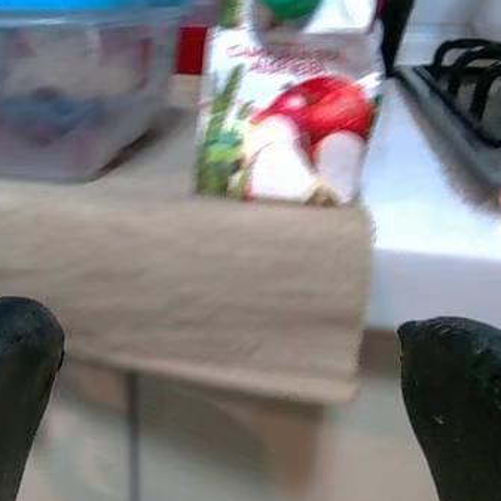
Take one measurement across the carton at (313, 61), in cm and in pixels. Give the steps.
Actual size: about 7.3 cm
Endpoints: (206, 50), (383, 69)
Size in the image = sqrt((383 - 206)^2 + (69 - 50)^2) = 178 px
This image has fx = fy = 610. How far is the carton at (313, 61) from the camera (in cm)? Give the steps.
Depth = focal length * actual size / size in the image = 610 * 7.3 / 178 = 25.0 cm
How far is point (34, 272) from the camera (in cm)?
26.9
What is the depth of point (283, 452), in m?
0.31
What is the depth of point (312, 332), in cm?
24.3
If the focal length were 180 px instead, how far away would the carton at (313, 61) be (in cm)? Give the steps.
Depth = focal length * actual size / size in the image = 180 * 7.3 / 178 = 7.4 cm
